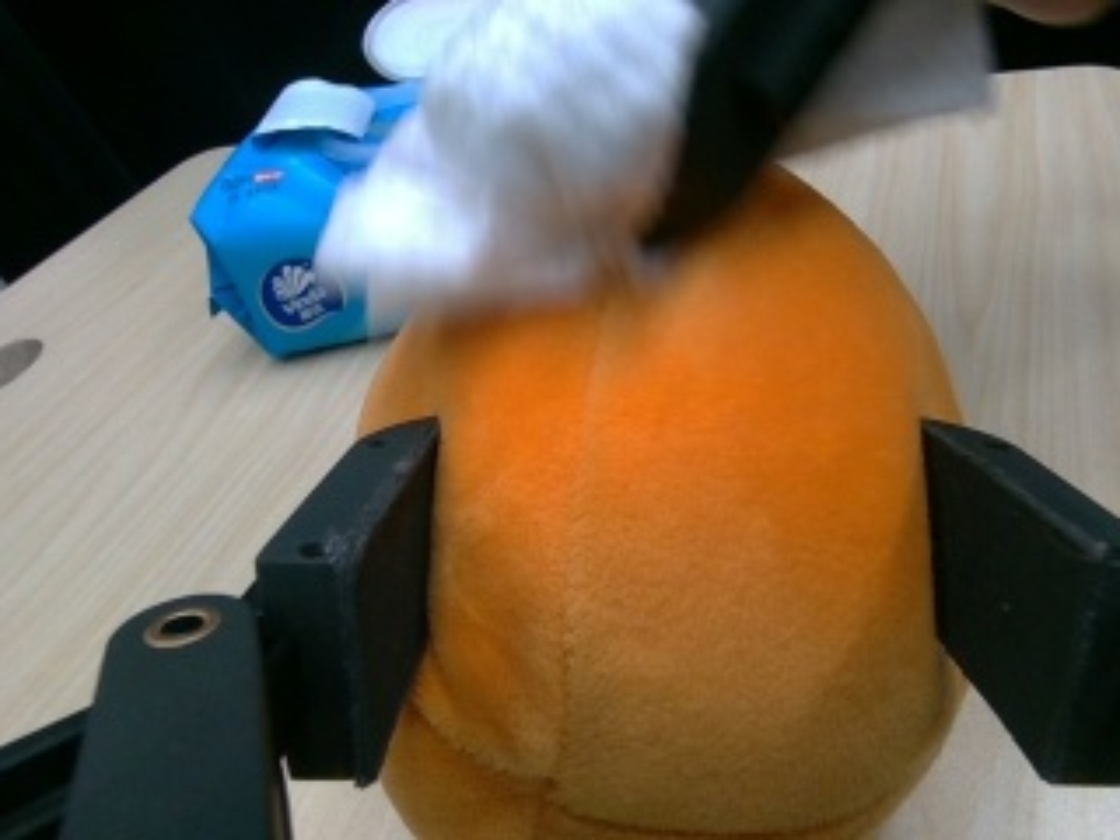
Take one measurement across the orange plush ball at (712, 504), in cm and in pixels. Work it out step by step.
Actual size ≈ 5.5 cm
Edge pixels: (439, 504), (925, 504)
Size in the image = 925 - 439 = 486 px
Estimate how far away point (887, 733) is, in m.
0.080
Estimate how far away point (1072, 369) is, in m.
0.224
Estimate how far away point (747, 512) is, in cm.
7.8
